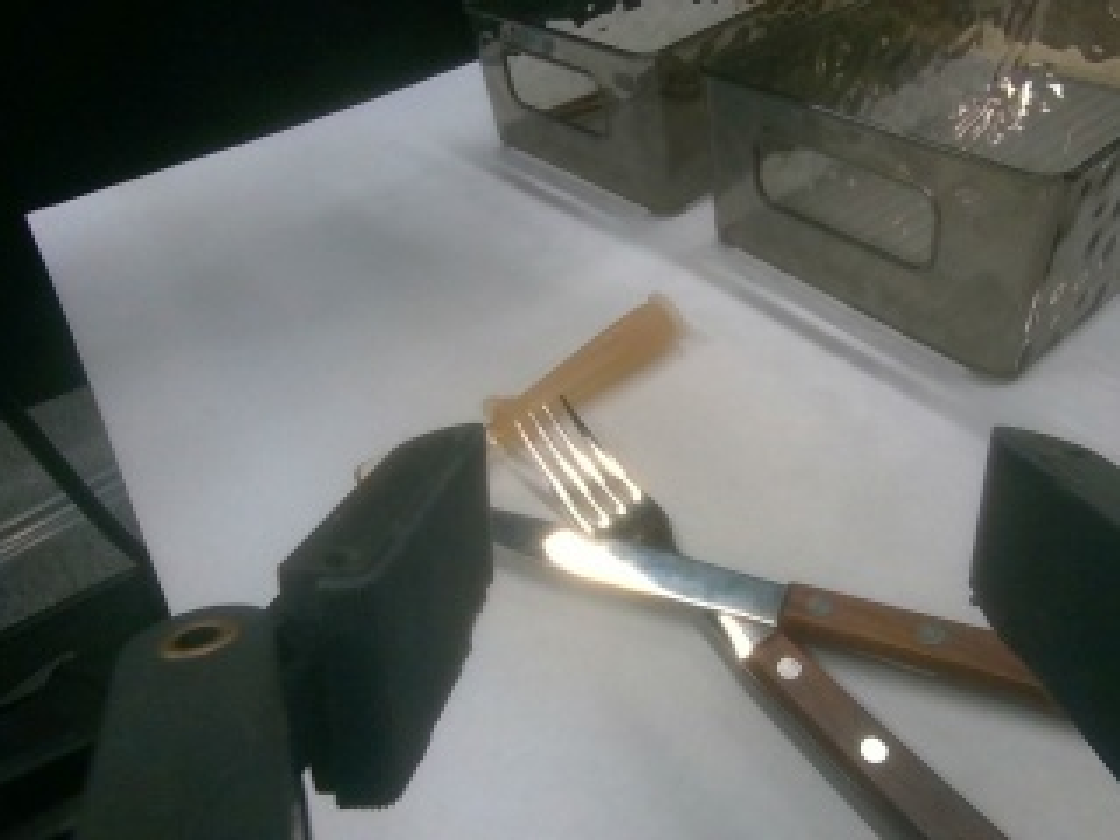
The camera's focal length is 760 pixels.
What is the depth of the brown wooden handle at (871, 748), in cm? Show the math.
True size: about 1.3 cm
Edge pixels: (848, 774), (888, 730)
Size in pixels = sqrt((888 - 848)^2 + (774 - 730)^2) = 59 px
Depth = focal length * true size / size in pixels = 760 * 1.3 / 59 = 16.7 cm
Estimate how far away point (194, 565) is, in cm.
24.2
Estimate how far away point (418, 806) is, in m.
0.180
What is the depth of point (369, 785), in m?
0.068
